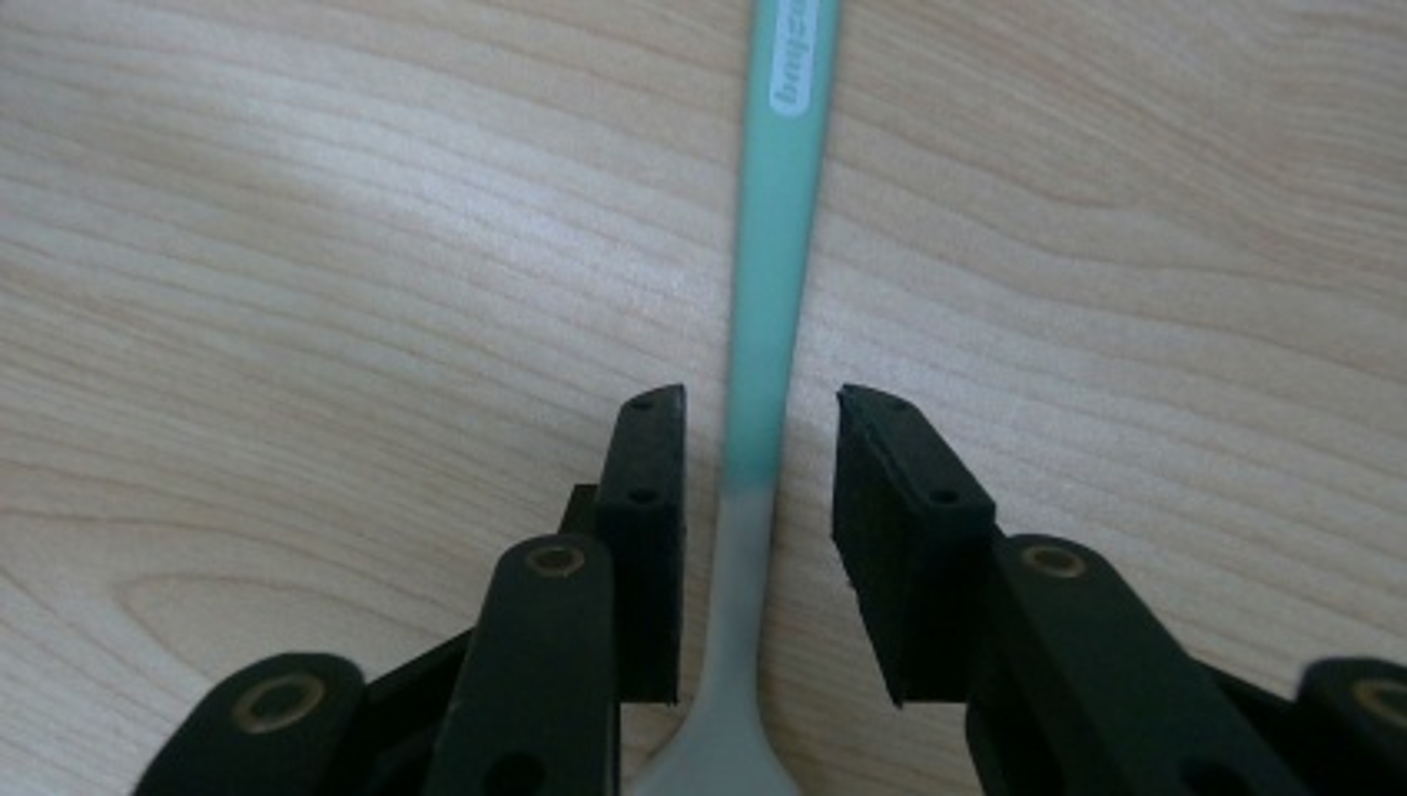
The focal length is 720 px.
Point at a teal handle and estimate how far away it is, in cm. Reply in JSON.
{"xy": [758, 389], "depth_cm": 12.7}
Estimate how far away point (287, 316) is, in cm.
12.9
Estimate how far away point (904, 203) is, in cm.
13.2
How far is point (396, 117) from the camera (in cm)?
13.2
